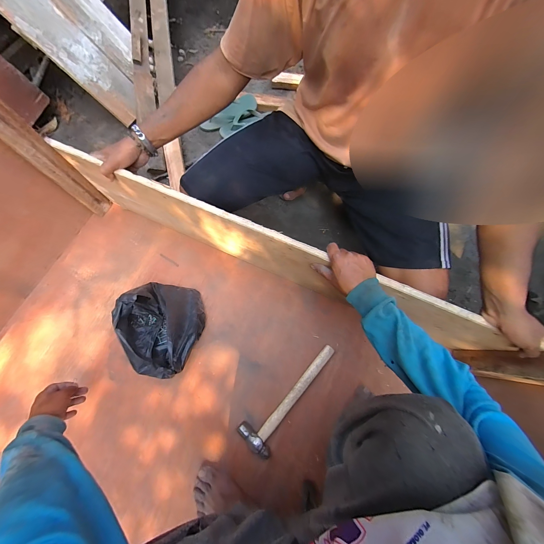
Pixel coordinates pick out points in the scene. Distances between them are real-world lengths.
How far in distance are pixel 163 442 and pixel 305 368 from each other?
394 mm

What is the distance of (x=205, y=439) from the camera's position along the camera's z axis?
60.6cm

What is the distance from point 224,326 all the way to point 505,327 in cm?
62.4

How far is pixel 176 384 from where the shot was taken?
0.640 m

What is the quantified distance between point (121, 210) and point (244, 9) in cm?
64.5

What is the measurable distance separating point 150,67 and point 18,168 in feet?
2.419

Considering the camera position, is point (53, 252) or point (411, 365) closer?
point (411, 365)

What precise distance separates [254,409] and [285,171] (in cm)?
62.8

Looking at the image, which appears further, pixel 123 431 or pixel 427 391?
pixel 123 431

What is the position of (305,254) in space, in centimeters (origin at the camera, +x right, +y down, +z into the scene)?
(7.3, -3.9, 52.7)

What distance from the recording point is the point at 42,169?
0.591 meters

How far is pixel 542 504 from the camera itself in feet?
0.642

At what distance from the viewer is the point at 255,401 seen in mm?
638

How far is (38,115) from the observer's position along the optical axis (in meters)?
0.932

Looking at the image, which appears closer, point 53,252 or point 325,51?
point 325,51

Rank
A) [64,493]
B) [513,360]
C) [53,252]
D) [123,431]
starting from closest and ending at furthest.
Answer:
[64,493] → [513,360] → [123,431] → [53,252]

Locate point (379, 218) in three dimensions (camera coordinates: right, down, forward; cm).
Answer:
(27.7, -13.7, 62.5)

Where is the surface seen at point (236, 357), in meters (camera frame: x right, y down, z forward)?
(-0.097, 0.236, 0.667)

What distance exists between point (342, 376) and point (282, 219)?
562mm

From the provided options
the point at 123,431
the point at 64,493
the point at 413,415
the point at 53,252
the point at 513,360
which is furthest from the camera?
the point at 53,252

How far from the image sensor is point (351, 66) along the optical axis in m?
0.434

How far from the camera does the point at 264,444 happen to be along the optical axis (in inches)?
23.34

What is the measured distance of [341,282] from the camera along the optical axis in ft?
1.570
